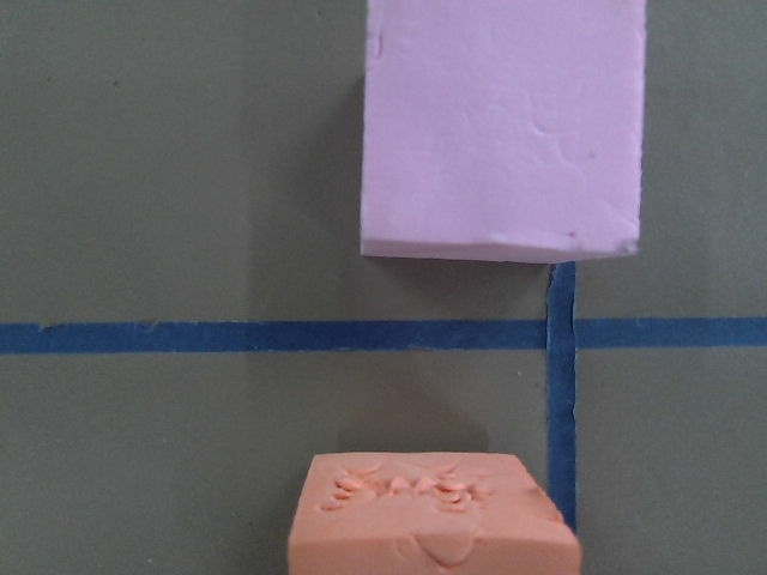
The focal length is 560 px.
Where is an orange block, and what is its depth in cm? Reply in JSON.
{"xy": [429, 518], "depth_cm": 12.1}
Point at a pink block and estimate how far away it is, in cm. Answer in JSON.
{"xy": [502, 125], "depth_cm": 12.1}
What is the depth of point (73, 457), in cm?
17.4
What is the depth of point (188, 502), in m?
0.18
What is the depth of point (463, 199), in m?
0.12
